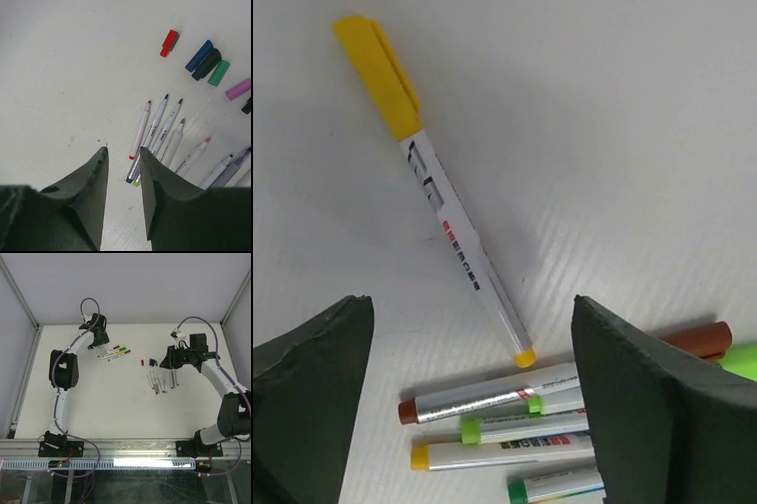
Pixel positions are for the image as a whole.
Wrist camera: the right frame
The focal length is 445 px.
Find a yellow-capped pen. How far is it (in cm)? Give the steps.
Pixel: (448, 201)
Edge pixels: (349, 16), (536, 358)
Size in pixels = sqrt((536 - 349)**2 + (358 - 16)**2) = 390 px
Physical size ~ 14.3 cm
Depth = focal length * physical size / size in pixels = 445 * 14.3 / 390 = 16.3 cm
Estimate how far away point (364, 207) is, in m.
0.164
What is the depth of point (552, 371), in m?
0.183
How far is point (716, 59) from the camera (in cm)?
16.3
